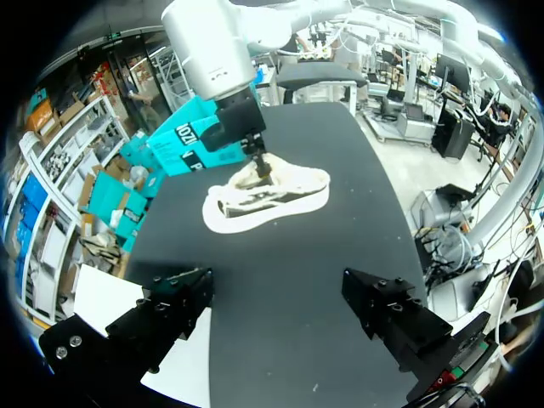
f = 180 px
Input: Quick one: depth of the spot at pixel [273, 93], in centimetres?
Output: It's 125.9 centimetres away.
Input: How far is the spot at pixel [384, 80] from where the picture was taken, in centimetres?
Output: 217.0 centimetres from the camera.
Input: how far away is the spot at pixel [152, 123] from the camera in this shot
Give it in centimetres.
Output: Approximately 241.3 centimetres.
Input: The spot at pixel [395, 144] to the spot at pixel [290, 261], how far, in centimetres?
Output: Somewhere around 191.6 centimetres.
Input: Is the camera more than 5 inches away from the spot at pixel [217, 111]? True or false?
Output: True
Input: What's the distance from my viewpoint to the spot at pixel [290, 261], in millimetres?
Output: The depth is 303 millimetres.
